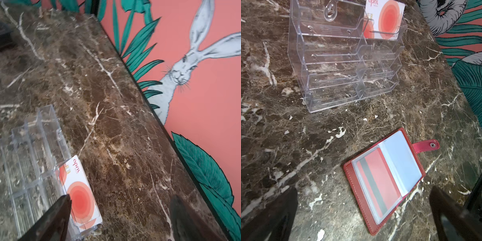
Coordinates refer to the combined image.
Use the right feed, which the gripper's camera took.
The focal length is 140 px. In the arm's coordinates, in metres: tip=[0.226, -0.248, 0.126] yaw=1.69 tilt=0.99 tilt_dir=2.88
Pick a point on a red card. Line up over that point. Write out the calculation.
Red card: at (373, 179)
Spot straight below the gripper: (318, 188)
Gap right in the image ≈ 0.084 m
Gap up in the image ≈ 0.011 m
Image right, in the arm's axes = (cos(yaw), sin(yaw)) = (cos(1.69), sin(1.69)) = (-0.119, 0.993)
Image up, in the arm's axes = (-sin(yaw), cos(yaw)) = (-0.993, -0.119)
Move = gap right * image right + gap up * image up = 0.084 * (-0.119, 0.993) + 0.011 * (-0.993, -0.119) = (-0.021, 0.082) m
Target = tip + move = (0.226, -0.248) + (-0.021, 0.082) = (0.205, -0.166) m
Distance to move = sqrt((-0.021)^2 + 0.082^2) = 0.085 m
Lined up to begin with (within 0.02 m)? 0.085 >= 0.02, so no
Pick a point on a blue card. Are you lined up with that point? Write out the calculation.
Blue card: at (400, 158)
Spot straight below the gripper: (318, 188)
Gap right in the image ≈ 0.147 m
Gap up in the image ≈ 0.045 m
Image right, in the arm's axes = (cos(yaw), sin(yaw)) = (cos(1.69), sin(1.69)) = (-0.119, 0.993)
Image up, in the arm's axes = (-sin(yaw), cos(yaw)) = (-0.993, -0.119)
Move = gap right * image right + gap up * image up = 0.147 * (-0.119, 0.993) + 0.045 * (-0.993, -0.119) = (-0.062, 0.141) m
Target = tip + move = (0.226, -0.248) + (-0.062, 0.141) = (0.164, -0.107) m
Distance to move = sqrt((-0.062)^2 + 0.141^2) = 0.154 m
Lined up (within 0.02 m)? 0.154 >= 0.02, so no
